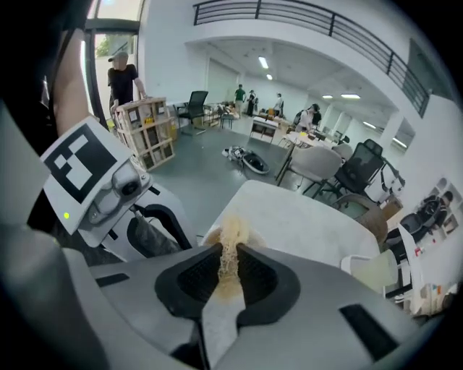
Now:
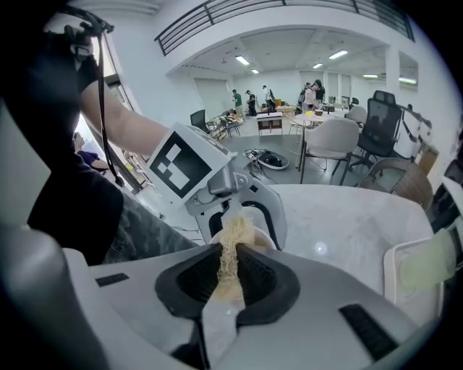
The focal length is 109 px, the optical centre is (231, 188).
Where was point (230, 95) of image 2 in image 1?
[236, 88]
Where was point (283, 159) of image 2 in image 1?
[265, 165]
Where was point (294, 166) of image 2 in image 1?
[272, 175]
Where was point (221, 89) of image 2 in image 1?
[231, 79]
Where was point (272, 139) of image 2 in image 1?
[260, 144]
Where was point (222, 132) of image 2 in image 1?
[215, 120]
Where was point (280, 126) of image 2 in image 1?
[271, 135]
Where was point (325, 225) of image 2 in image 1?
[299, 225]
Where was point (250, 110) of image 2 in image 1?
[248, 110]
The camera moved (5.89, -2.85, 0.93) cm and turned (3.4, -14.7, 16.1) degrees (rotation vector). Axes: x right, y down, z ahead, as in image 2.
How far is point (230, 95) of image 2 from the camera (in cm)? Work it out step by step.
Same point in image 1: (236, 88)
Lens distortion: too large to triangulate
Depth ≈ 397.5 cm
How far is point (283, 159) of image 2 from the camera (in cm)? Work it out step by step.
Same point in image 1: (265, 165)
Lens distortion: small
Without the rotation = (265, 165) rotated by (-3.4, 14.7, -16.1) degrees = (290, 156)
Shift in x = 290 - 283 = 7 px, too small to triangulate
Depth ≈ 139.8 cm
